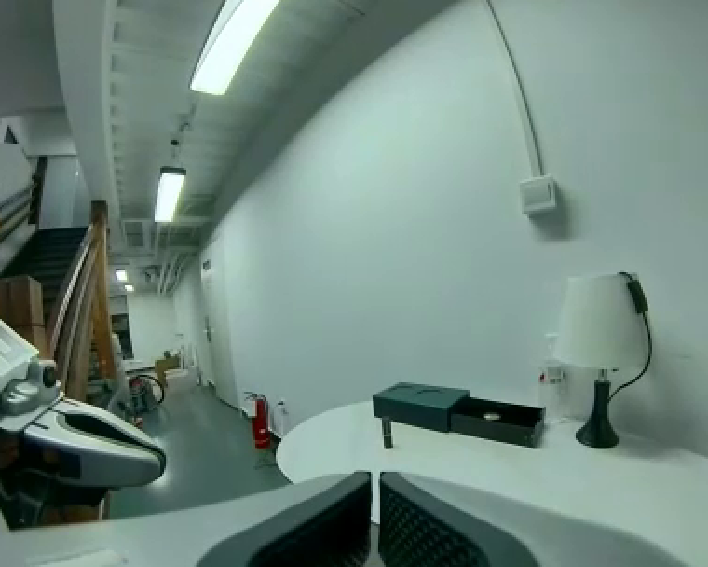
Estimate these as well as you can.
[INFO] estimated 3D distance, the surface at (580, 448) to the box at (422, 407) (meters): 0.39
[INFO] the surface at (394, 446) depth from viewpoint (meters): 0.58
[INFO] estimated depth of the box at (422, 407) (meters): 0.66
[INFO] camera depth of the surface at (256, 265) (meters): 2.22
